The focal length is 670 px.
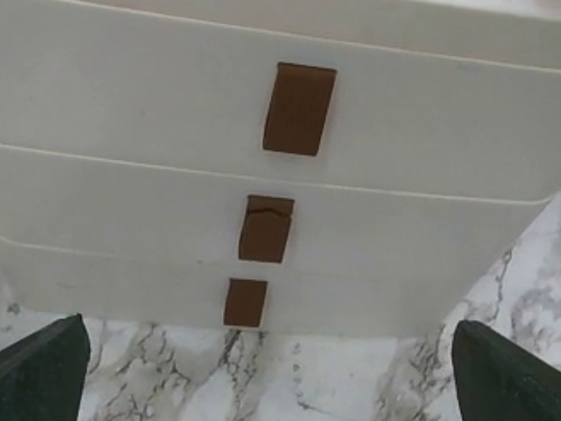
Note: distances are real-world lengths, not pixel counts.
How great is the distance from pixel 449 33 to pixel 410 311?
0.665 ft

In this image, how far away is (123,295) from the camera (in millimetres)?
370

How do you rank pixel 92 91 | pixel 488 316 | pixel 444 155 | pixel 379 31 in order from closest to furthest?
pixel 379 31 < pixel 92 91 < pixel 444 155 < pixel 488 316

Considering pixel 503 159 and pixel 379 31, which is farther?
pixel 503 159

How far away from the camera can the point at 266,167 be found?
27.4 cm

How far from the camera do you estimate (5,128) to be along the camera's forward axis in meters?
0.258

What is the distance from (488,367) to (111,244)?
23.8 cm

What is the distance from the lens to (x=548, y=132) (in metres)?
0.255

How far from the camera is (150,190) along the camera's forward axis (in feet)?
0.943

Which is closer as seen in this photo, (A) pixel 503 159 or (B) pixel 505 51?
(B) pixel 505 51

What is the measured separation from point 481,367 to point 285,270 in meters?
0.221

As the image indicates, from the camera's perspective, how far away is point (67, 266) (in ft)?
1.134

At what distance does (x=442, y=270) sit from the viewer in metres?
0.344

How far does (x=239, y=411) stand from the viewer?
376mm

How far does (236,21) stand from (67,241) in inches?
6.25

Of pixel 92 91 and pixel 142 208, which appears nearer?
pixel 92 91

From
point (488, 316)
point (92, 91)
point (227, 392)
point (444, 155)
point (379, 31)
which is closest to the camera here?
point (379, 31)

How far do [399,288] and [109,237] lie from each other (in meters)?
0.154

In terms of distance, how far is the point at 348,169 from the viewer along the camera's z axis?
0.275 meters

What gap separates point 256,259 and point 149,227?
54 millimetres

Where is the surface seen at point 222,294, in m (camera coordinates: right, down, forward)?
(-0.032, 0.046, 0.367)

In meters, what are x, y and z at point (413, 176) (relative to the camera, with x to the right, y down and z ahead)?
(0.055, -0.014, 0.278)

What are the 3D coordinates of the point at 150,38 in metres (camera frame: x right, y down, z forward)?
(-0.042, -0.055, 0.220)
